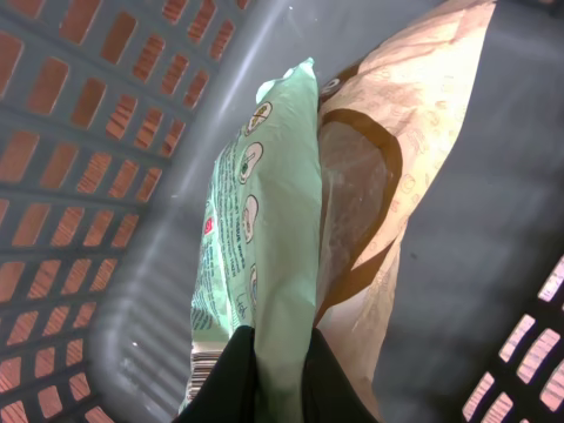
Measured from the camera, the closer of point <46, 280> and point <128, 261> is point <46, 280>.
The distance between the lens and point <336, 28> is twenty-five centimetres.
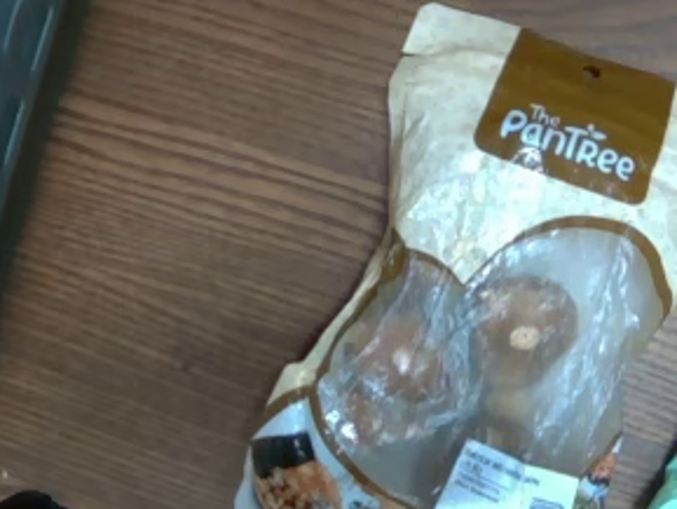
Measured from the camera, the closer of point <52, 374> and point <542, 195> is point <542, 195>.
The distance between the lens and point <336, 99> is thirty-three centimetres.
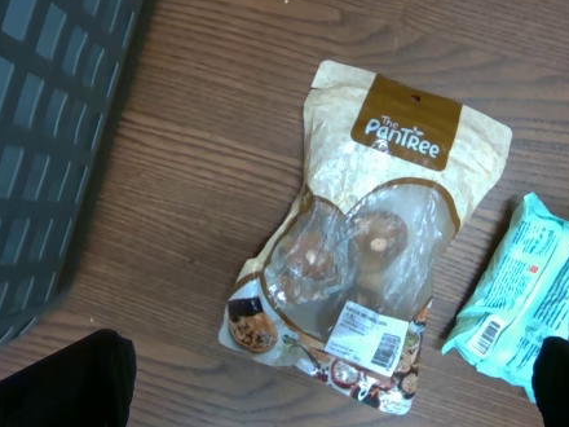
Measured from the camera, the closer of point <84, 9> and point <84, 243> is point <84, 9>.
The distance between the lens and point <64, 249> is twenty-nine centimetres.
